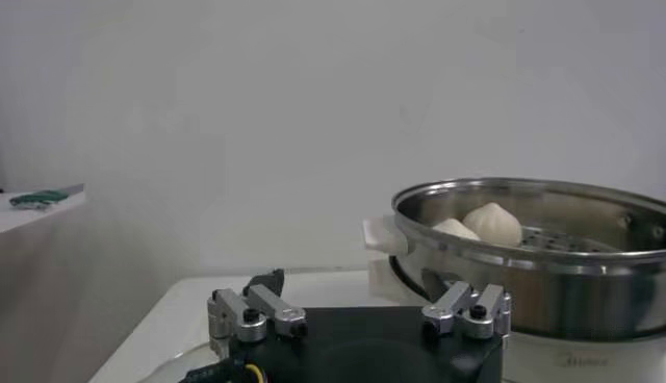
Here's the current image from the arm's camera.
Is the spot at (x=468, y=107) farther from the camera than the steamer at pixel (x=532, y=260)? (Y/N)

Y

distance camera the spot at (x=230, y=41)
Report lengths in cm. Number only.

61.3

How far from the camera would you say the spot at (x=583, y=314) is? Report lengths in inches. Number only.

10.1

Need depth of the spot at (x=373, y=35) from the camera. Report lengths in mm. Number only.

618

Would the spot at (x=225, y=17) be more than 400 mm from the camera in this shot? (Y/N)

Y

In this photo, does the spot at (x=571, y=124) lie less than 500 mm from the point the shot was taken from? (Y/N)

N

